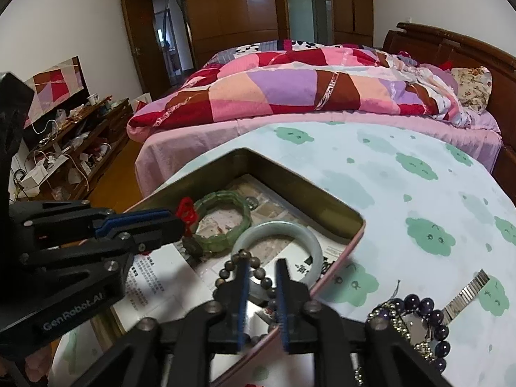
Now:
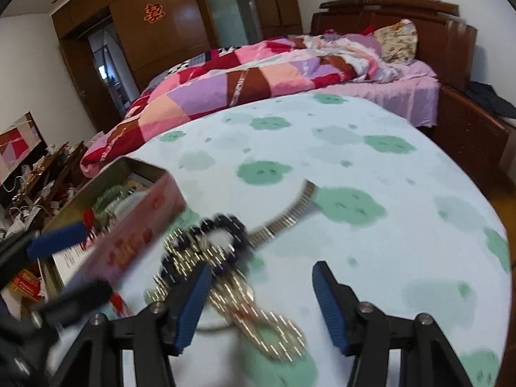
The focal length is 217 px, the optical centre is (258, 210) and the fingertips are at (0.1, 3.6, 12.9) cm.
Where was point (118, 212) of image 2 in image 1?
[230, 229]
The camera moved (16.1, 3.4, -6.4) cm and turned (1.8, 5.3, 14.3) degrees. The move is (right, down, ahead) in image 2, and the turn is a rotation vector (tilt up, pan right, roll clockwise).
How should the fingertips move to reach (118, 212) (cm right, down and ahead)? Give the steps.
Same point in image 1: (230, 229)
Lens distortion: too large to triangulate
Estimated depth ~ 23.8 cm
Right of the camera ~ -18.1 cm
Down from the camera ~ 0.3 cm
From the fingertips = (right, down, depth) - fingertips = (-18.1, 0.3, 23.8) - (0.1, 3.6, 12.9) = (-18.2, -3.3, 10.9) cm
Between the fingers? no
